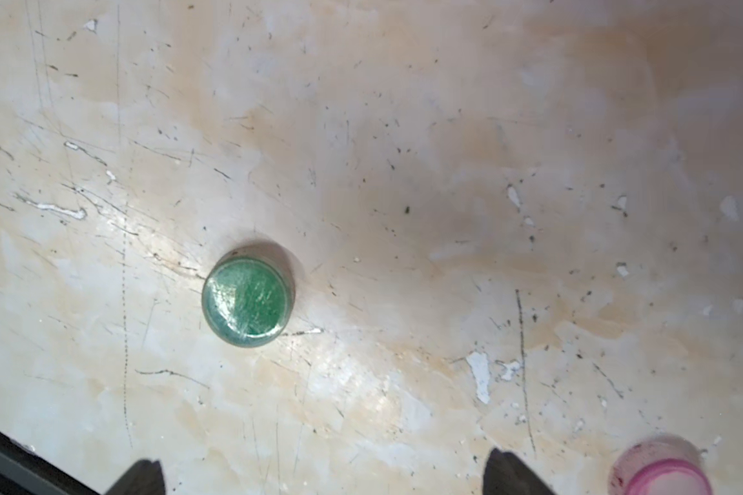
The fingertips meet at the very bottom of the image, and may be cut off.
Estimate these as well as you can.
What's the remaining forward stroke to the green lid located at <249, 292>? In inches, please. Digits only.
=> 2.7
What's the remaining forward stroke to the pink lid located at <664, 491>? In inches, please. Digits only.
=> 1.9
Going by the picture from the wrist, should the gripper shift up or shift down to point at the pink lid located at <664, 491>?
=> down
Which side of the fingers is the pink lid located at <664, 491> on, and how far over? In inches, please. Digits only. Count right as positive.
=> +5.2
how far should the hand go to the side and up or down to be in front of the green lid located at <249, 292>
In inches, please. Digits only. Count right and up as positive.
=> -1.1, +0.0
